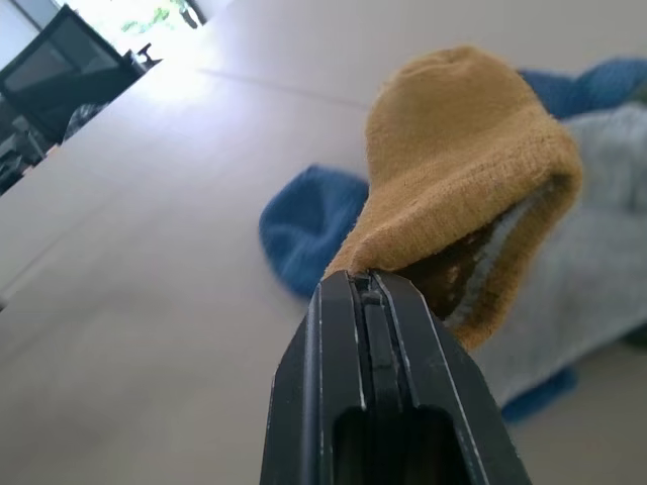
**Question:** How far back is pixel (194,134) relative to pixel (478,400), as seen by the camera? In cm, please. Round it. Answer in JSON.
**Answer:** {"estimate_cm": 34}

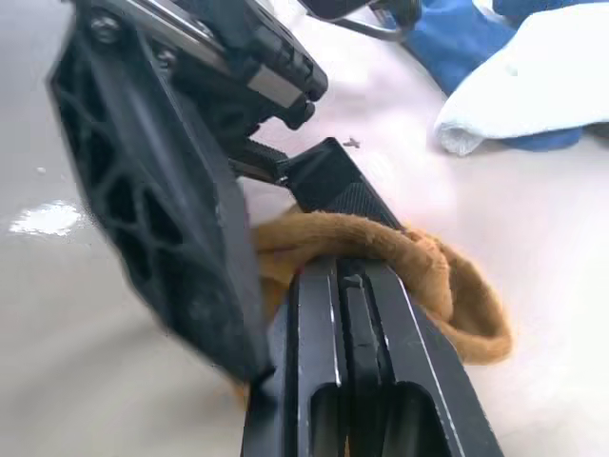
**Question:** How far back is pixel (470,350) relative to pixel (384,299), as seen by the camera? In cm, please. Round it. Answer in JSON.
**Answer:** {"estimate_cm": 3}

